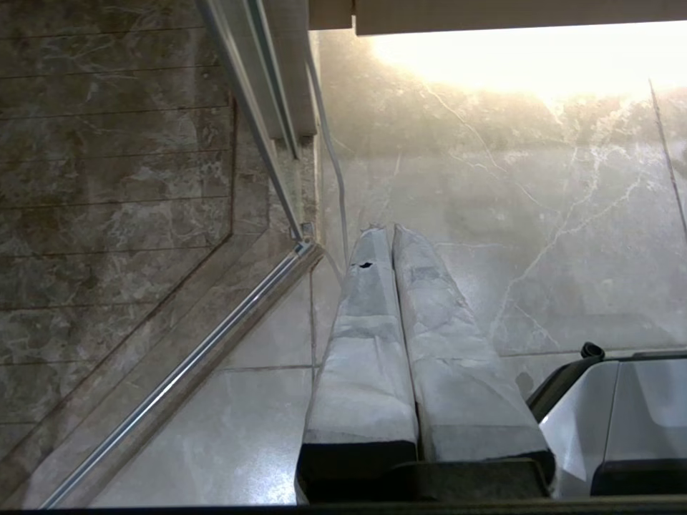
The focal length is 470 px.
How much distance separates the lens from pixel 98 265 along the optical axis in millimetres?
668

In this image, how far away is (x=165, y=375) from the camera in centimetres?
61.3

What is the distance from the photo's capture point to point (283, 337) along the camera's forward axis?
656 millimetres

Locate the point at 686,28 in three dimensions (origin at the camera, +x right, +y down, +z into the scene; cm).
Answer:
(57.9, -38.6, 77.8)

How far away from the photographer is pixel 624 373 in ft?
1.33

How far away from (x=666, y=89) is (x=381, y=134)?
1.547ft

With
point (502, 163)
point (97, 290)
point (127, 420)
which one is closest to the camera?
point (127, 420)

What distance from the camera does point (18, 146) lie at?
0.73 m

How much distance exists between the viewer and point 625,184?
2.318 ft

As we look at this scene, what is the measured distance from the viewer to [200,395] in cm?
63.4

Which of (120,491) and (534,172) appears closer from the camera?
(120,491)

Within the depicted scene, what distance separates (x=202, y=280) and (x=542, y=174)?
1.750ft

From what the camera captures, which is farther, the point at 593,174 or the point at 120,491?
the point at 593,174

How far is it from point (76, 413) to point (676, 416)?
68.4 centimetres

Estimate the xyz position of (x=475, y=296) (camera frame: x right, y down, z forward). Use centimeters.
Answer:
(19.0, 5.6, 66.8)

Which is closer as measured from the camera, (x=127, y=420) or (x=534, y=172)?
(x=127, y=420)

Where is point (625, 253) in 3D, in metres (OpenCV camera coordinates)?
(0.417, -0.006, 0.679)

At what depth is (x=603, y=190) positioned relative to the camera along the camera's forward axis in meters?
0.70

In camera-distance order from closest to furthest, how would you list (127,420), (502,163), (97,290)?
(127,420)
(97,290)
(502,163)

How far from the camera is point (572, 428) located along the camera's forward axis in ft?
1.31

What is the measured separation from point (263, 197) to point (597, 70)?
58.2 centimetres

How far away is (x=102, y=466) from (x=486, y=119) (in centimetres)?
73.9

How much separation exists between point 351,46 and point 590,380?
0.62 metres
